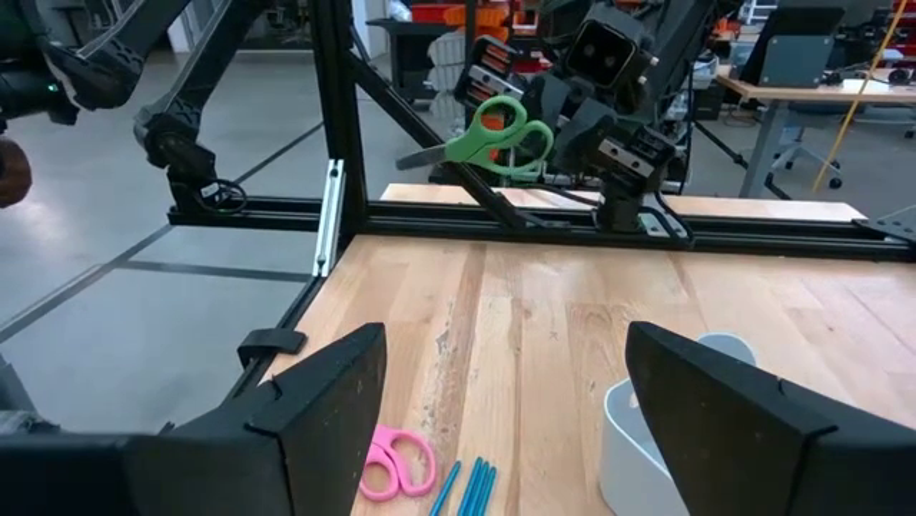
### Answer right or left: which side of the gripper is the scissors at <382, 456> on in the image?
left

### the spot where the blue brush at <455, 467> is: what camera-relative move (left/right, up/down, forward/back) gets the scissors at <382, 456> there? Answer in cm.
right: 5.4, down: 0.7, back: 0.3

